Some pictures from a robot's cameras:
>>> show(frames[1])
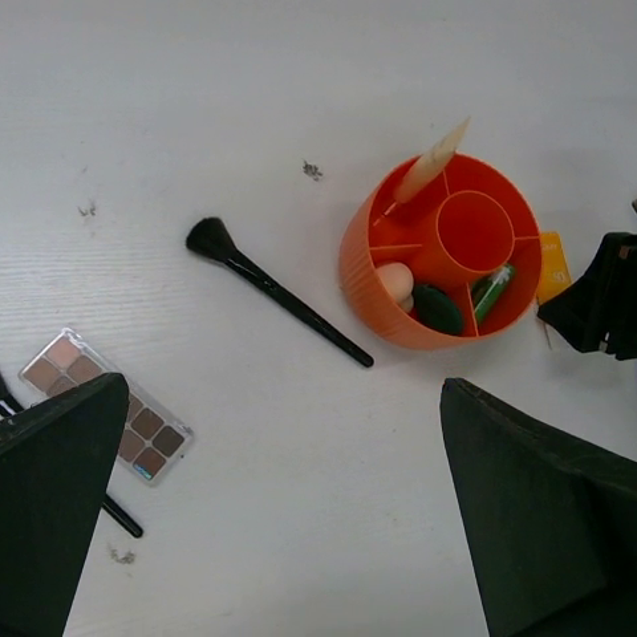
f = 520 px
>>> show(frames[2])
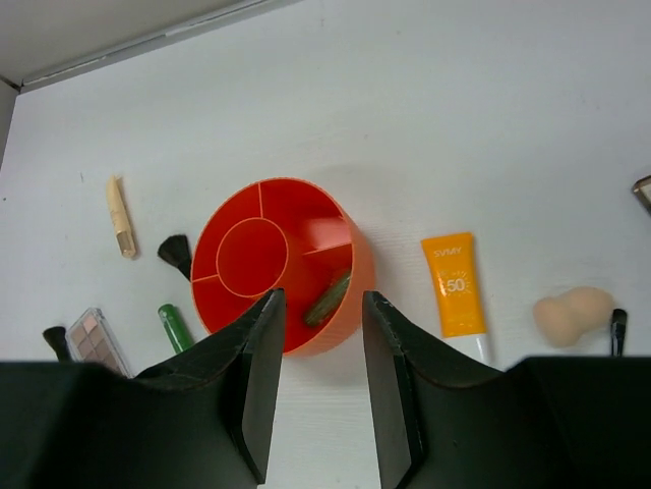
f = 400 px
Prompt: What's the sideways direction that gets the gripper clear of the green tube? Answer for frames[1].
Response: left

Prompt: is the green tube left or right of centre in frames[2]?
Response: left

